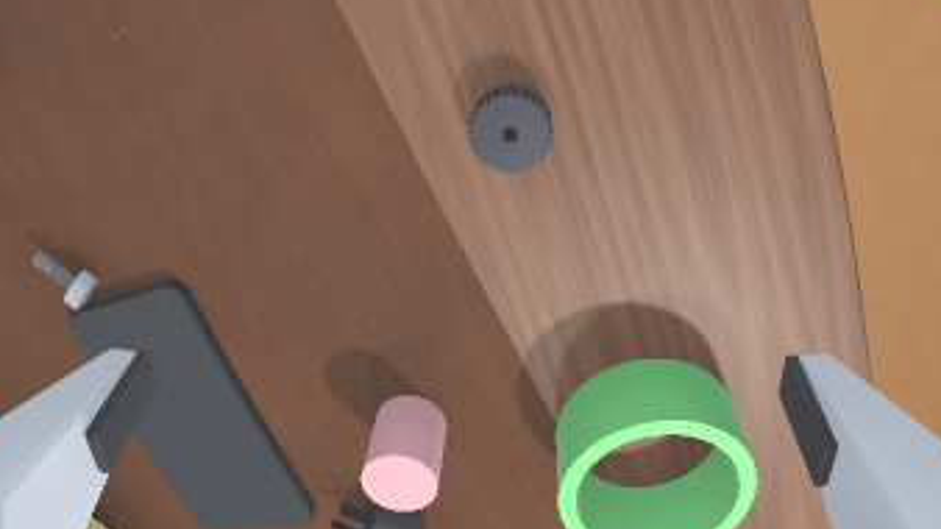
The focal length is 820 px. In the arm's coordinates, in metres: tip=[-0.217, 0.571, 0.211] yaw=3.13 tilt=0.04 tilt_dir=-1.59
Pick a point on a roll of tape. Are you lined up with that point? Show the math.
Roll of tape: at (666, 505)
Going straight down, the gripper lands at: (505, 35)
Gap right in the image ≈ 0.079 m
Gap up in the image ≈ -0.235 m
Image right, in the arm's axes = (cos(yaw), sin(yaw)) = (cos(3.13), sin(3.13)) = (-1.000, 0.012)
Image up, in the arm's axes = (-sin(yaw), cos(yaw)) = (-0.012, -1.000)
Move = gap right × image right + gap up × image up = 0.079 × (-1.000, 0.012) + (-0.235) × (-0.012, -1.000) = (-0.076, 0.236) m
New position = tip + move = (-0.217, 0.571) + (-0.076, 0.236) = (-0.293, 0.807) m
Length of the move = √((-0.076)² + 0.236²) = 0.248 m
Lined up (within 0.02 m)? 0.248 ≥ 0.02, so no
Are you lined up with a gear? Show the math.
Gear: at (510, 112)
Going straight down, the gripper lands at: (505, 35)
Gap right in the image ≈ 0.002 m
Gap up in the image ≈ -0.027 m
Image right, in the arm's axes = (cos(yaw), sin(yaw)) = (cos(3.13), sin(3.13)) = (-1.000, 0.012)
Image up, in the arm's axes = (-sin(yaw), cos(yaw)) = (-0.012, -1.000)
Move = gap right × image right + gap up × image up = 0.002 × (-1.000, 0.012) + (-0.027) × (-0.012, -1.000) = (-0.002, 0.027) m
New position = tip + move = (-0.217, 0.571) + (-0.002, 0.027) = (-0.219, 0.598) m
Length of the move = √((-0.002)² + 0.027²) = 0.027 m
Lined up (within 0.02 m)? 0.027 ≥ 0.02, so no
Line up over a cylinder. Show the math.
Cylinder: at (405, 455)
Going straight down, the gripper lands at: (505, 35)
Gap right in the image ≈ -0.046 m
Gap up in the image ≈ -0.176 m
Image right, in the arm's axes = (cos(yaw), sin(yaw)) = (cos(3.13), sin(3.13)) = (-1.000, 0.012)
Image up, in the arm's axes = (-sin(yaw), cos(yaw)) = (-0.012, -1.000)
Move = gap right × image right + gap up × image up = -0.046 × (-1.000, 0.012) + (-0.176) × (-0.012, -1.000) = (0.048, 0.175) m
New position = tip + move = (-0.217, 0.571) + (0.048, 0.175) = (-0.169, 0.746) m
Length of the move = √(0.048² + 0.175²) = 0.181 m
Lined up before moving (within 0.02 m)? 0.181 ≥ 0.02, so no
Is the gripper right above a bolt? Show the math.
Bolt: at (65, 279)
Going straight down, the gripper lands at: (505, 35)
Gap right in the image ≈ -0.217 m
Gap up in the image ≈ -0.109 m
Image right, in the arm's axes = (cos(yaw), sin(yaw)) = (cos(3.13), sin(3.13)) = (-1.000, 0.012)
Image up, in the arm's axes = (-sin(yaw), cos(yaw)) = (-0.012, -1.000)
Move = gap right × image right + gap up × image up = -0.217 × (-1.000, 0.012) + (-0.109) × (-0.012, -1.000) = (0.218, 0.106) m
New position = tip + move = (-0.217, 0.571) + (0.218, 0.106) = (0.001, 0.677) m
Length of the move = √(0.218² + 0.106²) = 0.242 m
Lined up (within 0.02 m)? 0.242 ≥ 0.02, so no
